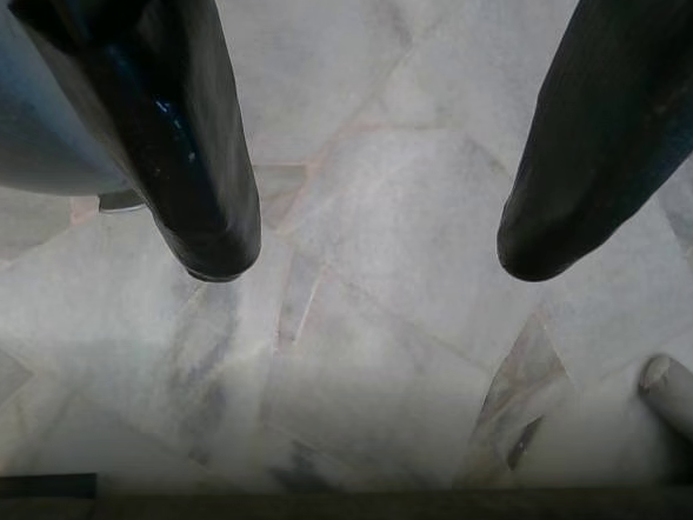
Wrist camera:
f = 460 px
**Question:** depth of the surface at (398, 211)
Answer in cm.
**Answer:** 67.3

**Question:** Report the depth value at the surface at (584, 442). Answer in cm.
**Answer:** 78.3

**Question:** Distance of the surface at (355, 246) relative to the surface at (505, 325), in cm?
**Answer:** 27.2

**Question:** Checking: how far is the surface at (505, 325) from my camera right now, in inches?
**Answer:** 28.6

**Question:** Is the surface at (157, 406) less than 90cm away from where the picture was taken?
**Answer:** Yes

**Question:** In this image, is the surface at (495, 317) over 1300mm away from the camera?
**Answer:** No

